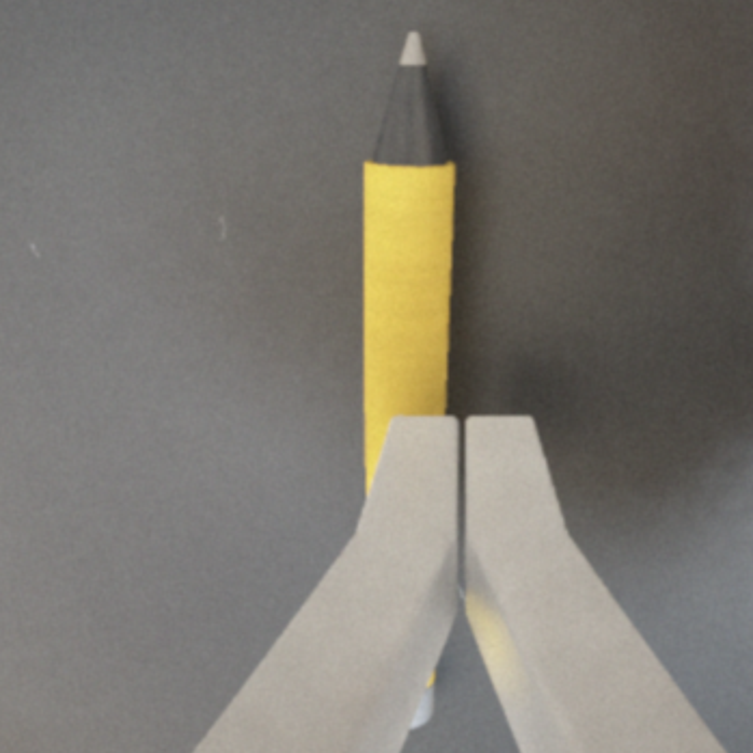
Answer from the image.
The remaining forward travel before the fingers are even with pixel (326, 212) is 2.8 cm.
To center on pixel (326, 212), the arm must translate left.
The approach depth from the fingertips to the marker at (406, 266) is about 1.0 cm.
